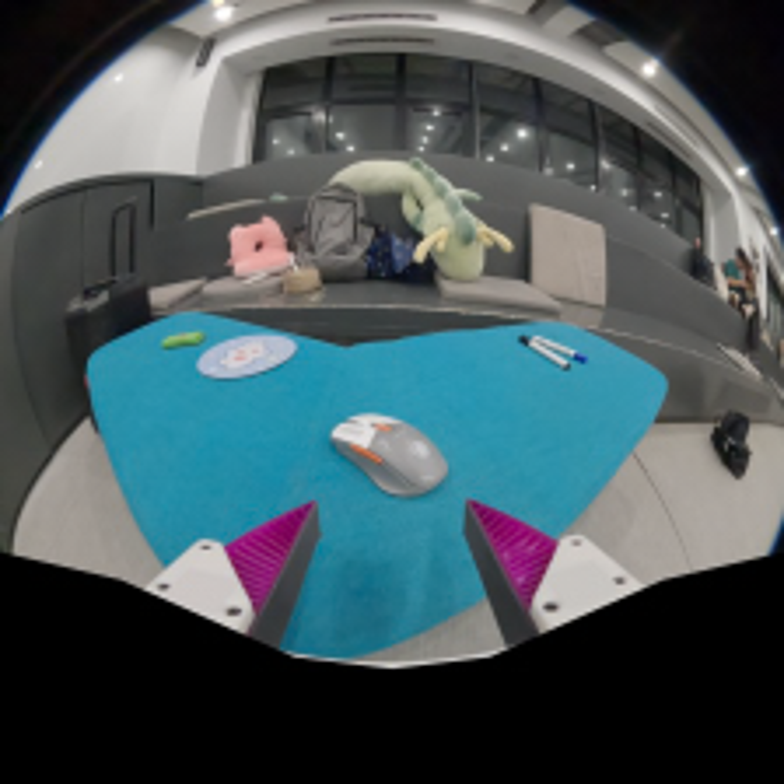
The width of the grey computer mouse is 6.0 centimeters.
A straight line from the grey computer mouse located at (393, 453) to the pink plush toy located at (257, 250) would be 139.1 centimeters long.
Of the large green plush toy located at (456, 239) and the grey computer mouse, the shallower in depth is the grey computer mouse.
